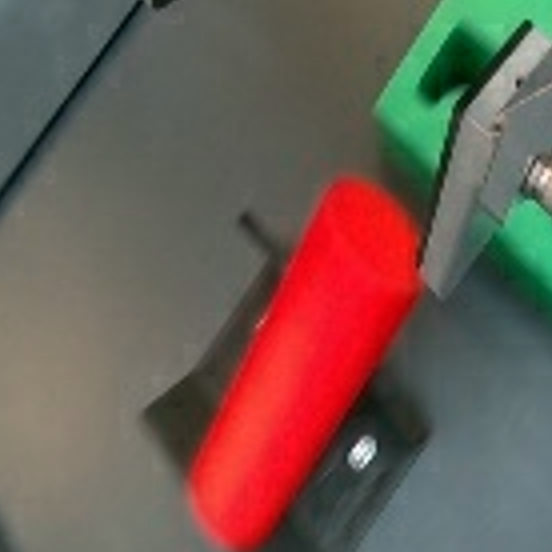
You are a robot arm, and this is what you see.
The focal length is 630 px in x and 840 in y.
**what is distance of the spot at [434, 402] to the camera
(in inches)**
13.8 inches

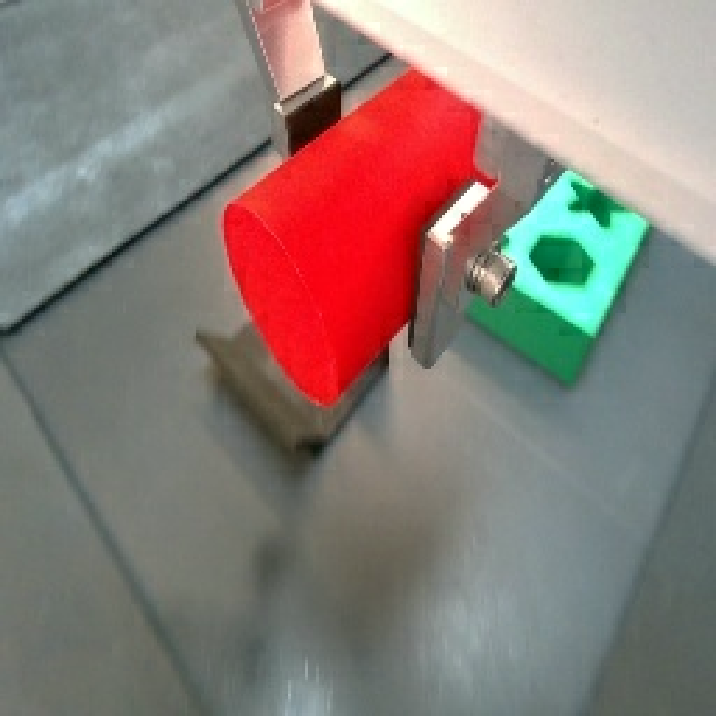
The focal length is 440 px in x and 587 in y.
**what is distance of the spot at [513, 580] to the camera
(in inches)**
11.2 inches

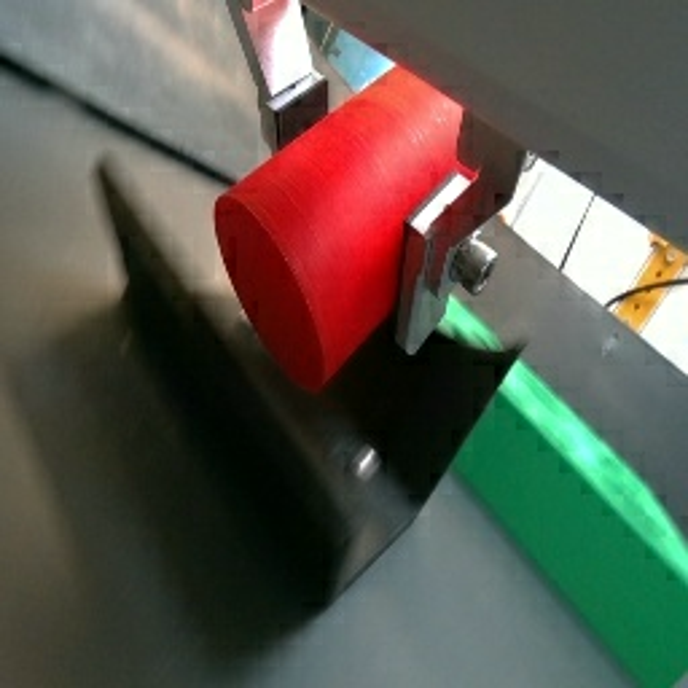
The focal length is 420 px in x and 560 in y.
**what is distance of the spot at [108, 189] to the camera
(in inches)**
5.1 inches

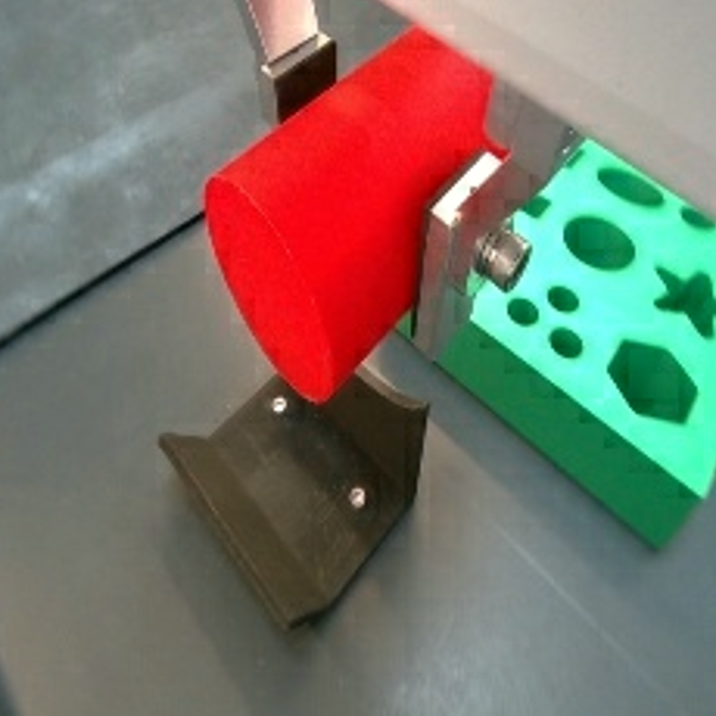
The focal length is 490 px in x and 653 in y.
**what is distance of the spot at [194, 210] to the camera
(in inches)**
17.6 inches

